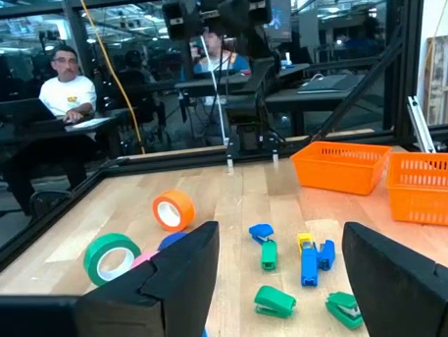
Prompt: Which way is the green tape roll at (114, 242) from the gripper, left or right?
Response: left

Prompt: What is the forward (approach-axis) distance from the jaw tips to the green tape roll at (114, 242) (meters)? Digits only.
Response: 0.222

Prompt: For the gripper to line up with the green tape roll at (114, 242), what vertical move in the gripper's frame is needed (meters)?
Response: 0.136 down

